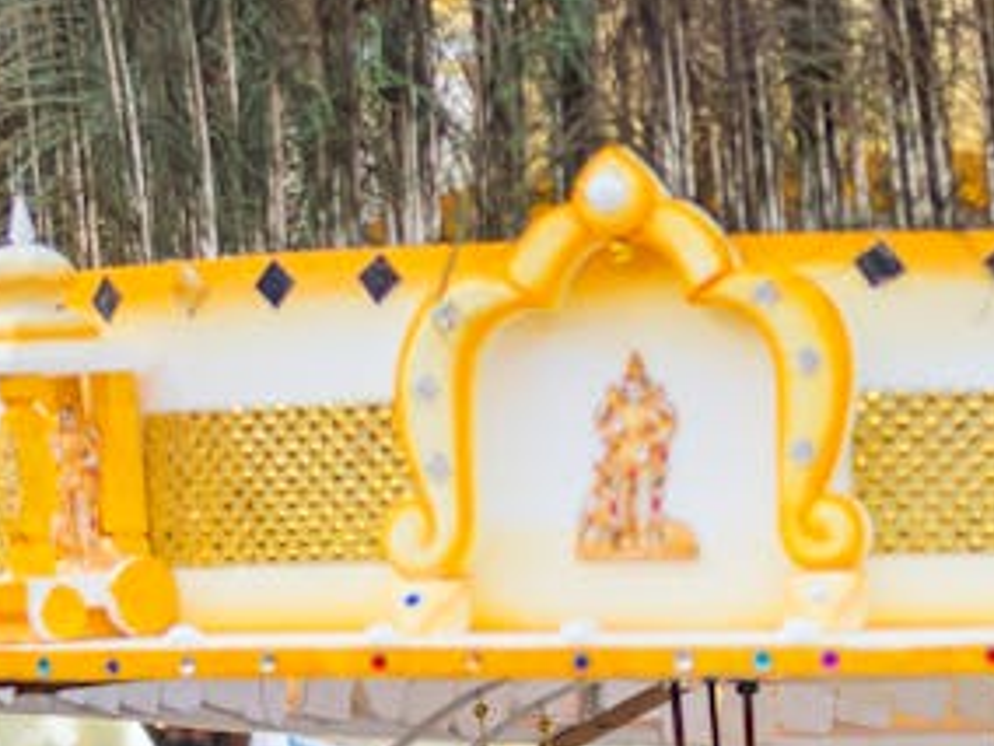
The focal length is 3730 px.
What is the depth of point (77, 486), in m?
3.613
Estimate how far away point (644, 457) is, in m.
3.420
